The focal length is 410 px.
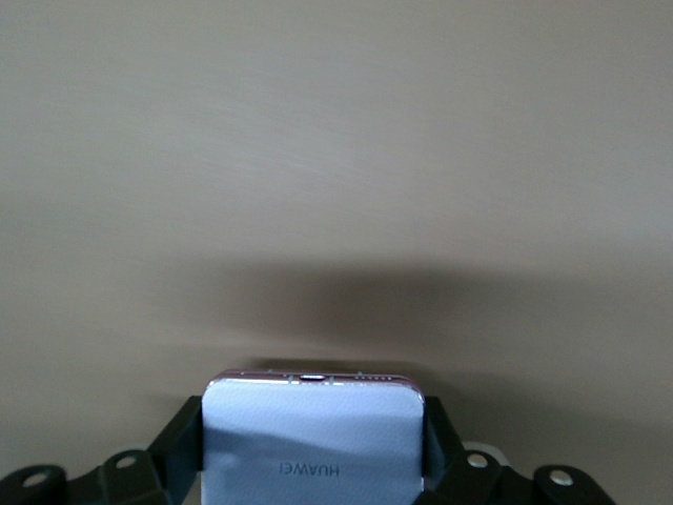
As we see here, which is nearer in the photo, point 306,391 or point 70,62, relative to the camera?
point 306,391

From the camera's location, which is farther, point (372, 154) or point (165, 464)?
point (372, 154)

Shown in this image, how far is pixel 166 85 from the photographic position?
165 mm

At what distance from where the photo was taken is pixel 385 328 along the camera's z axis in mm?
175

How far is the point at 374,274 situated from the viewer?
0.566 ft

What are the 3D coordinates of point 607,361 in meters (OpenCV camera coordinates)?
(0.116, 0.045, 0.175)

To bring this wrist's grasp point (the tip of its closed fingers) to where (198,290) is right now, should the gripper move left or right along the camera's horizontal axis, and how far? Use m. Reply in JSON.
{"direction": "left", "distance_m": 0.050}

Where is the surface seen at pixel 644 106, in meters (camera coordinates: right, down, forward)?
(0.123, -0.061, 0.164)

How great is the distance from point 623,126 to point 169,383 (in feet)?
0.72

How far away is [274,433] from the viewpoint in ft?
0.43

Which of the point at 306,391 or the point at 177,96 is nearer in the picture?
the point at 306,391

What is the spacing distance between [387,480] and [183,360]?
10.0 cm

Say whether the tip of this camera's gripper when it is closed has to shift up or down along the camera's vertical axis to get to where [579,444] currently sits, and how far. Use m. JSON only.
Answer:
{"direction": "down", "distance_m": 0.021}

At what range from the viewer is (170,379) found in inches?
7.02

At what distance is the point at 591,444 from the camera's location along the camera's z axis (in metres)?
0.18

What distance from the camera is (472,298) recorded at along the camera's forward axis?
0.17m

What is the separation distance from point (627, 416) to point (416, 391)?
0.376ft

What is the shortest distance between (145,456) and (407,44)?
17.0 cm

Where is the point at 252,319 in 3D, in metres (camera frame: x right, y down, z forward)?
(-0.037, 0.027, 0.175)

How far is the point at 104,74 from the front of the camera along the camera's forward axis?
6.50 inches

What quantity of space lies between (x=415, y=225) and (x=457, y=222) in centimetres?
1.8

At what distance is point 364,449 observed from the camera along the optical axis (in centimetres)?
13.0

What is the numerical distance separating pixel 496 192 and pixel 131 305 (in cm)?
16.2

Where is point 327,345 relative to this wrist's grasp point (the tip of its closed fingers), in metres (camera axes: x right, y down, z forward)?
(0.005, -0.024, 0.012)

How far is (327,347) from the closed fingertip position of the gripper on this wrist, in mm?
26
